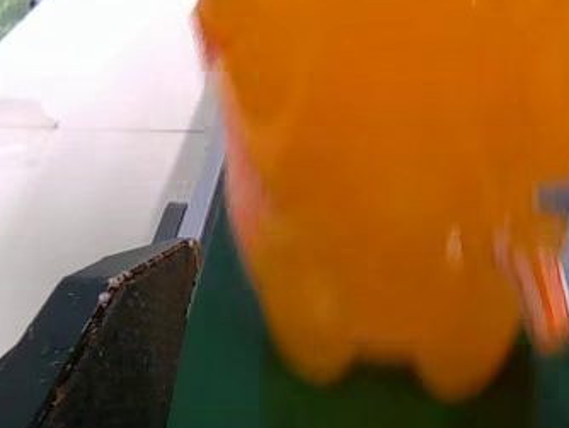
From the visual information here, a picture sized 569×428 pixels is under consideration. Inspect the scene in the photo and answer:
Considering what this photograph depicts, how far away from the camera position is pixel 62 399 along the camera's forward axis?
0.208 feet

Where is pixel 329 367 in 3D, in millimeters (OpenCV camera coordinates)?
(8, 27, 117)

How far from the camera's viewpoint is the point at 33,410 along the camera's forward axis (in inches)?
2.43

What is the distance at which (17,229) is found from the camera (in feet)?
0.942

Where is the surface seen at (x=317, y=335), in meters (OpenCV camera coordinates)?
(0.006, 0.020, 0.114)

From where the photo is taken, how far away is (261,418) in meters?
0.111

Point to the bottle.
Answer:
[421, 89]

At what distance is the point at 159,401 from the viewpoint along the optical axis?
85 millimetres

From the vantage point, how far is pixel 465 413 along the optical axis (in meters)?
0.108

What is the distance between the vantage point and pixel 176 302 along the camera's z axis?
9.1 centimetres

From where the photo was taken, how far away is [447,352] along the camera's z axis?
11.1 cm
